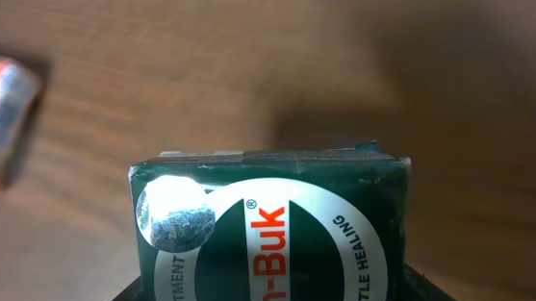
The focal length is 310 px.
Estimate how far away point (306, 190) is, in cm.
6.7
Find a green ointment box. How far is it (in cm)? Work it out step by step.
Position in the image: (269, 230)
Edges: (138, 244), (403, 244)
Apparent size = 403 - 138 = 265 px
Physical size ≈ 5.9 cm
Depth = focal length * physical size / apparent size = 310 * 5.9 / 265 = 6.9 cm
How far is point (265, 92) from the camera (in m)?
0.172
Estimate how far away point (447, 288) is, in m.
0.151
